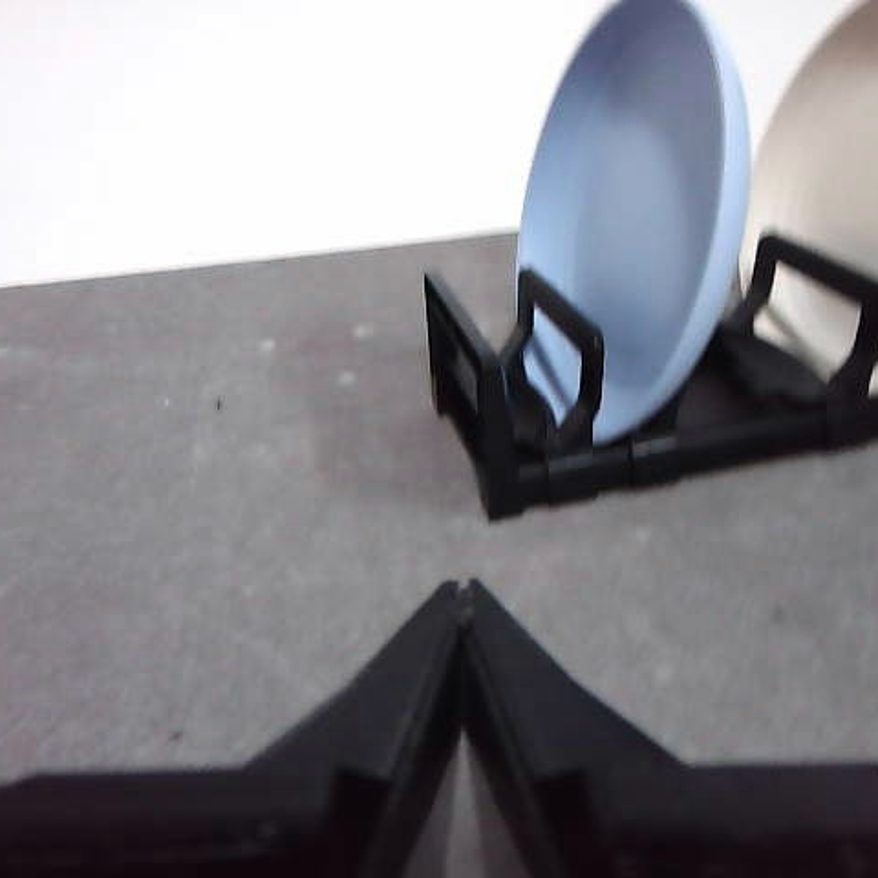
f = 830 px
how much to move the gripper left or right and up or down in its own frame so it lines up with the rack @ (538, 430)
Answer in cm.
Right: 3.7 centimetres / down: 6.5 centimetres.
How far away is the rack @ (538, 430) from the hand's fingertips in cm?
Roughly 28.1 centimetres.
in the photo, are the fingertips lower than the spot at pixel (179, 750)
No.
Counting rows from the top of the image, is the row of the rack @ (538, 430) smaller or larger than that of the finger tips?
Smaller.
